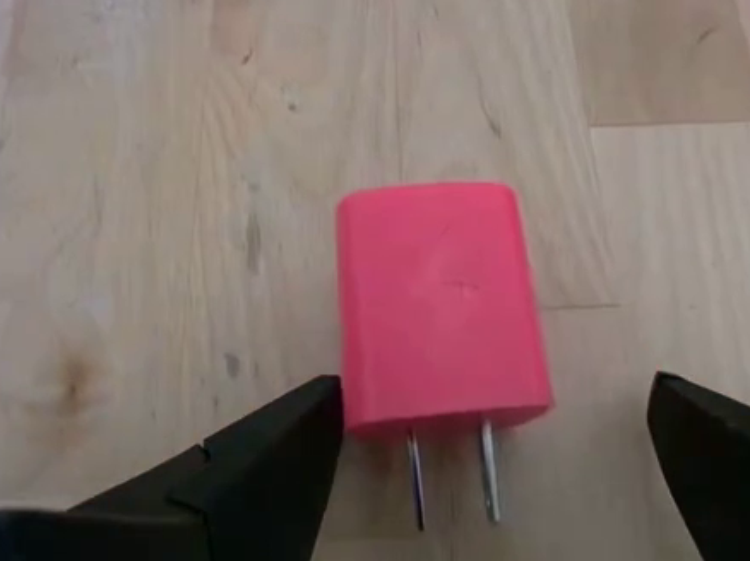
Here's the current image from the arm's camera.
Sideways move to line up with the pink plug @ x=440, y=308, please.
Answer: left by 10 mm
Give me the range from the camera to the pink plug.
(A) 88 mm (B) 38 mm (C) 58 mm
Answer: (A)
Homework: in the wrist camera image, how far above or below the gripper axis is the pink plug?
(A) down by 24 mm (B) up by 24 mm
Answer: (B)
